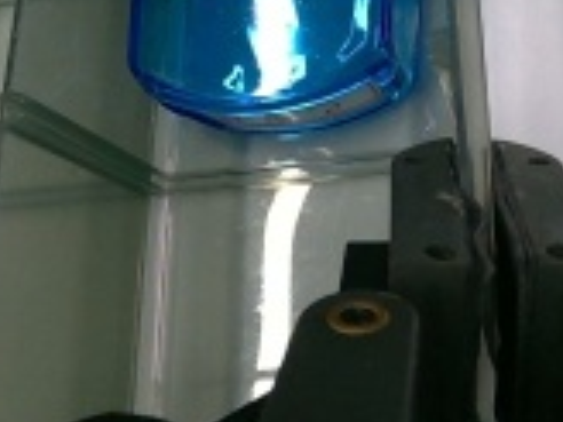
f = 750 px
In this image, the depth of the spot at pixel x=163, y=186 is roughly 148mm.
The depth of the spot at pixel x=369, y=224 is 129mm.
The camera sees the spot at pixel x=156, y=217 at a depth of 146mm.
